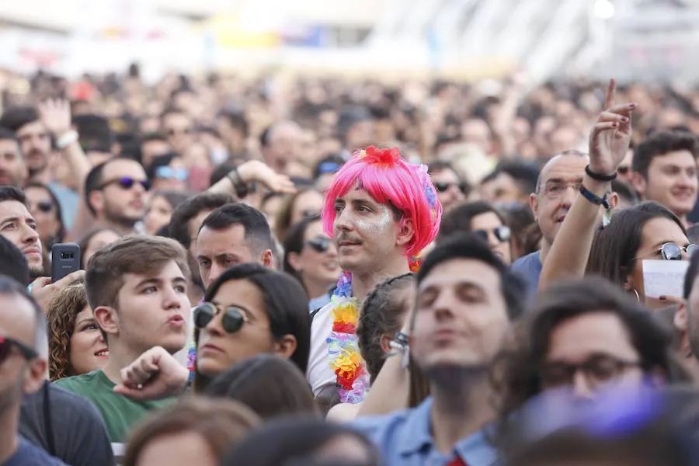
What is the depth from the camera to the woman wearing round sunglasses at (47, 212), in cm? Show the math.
Edge pixels: (34, 182), (58, 243)
True size parallel to the image plane ≈ 37.9 cm
Size in pixels = √((58 - 34)² + (243 - 182)²) = 66 px
Focal length ≈ 2920 px
Distance from the camera = focal length × true size / size in pixels = 2920 × 37.9 / 66 = 1676.8 cm
